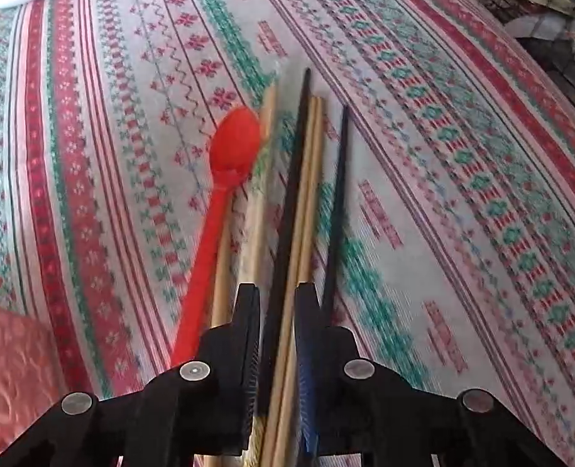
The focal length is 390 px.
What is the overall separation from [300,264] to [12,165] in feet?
0.637

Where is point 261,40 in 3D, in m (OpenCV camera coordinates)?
(-0.018, -0.134, 0.245)

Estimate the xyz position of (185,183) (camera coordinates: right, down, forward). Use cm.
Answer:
(-5.5, -2.7, 20.4)

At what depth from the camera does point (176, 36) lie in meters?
0.244

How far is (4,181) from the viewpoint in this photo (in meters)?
0.198

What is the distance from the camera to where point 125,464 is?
0.053 m

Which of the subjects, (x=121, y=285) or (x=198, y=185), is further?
(x=198, y=185)

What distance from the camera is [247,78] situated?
0.233 m

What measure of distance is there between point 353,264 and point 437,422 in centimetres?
12.4

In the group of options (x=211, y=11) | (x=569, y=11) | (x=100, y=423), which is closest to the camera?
(x=100, y=423)

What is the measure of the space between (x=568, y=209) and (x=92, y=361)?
11.34 inches

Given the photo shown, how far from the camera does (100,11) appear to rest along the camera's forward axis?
0.253 m

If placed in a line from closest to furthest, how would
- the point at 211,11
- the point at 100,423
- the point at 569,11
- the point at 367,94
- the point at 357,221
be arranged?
the point at 100,423, the point at 357,221, the point at 367,94, the point at 211,11, the point at 569,11

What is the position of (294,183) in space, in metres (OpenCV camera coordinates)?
(0.004, -0.026, 0.203)

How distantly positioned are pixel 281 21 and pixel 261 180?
0.136 meters

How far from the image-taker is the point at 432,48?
248 mm

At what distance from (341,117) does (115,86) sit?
151 mm

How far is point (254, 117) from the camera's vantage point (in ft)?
0.690

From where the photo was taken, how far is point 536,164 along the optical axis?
8.34 inches

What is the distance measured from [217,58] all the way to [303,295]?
191mm

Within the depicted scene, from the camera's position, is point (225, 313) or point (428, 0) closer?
point (225, 313)

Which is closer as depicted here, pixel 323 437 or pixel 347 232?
pixel 323 437

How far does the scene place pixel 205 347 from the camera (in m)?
0.092
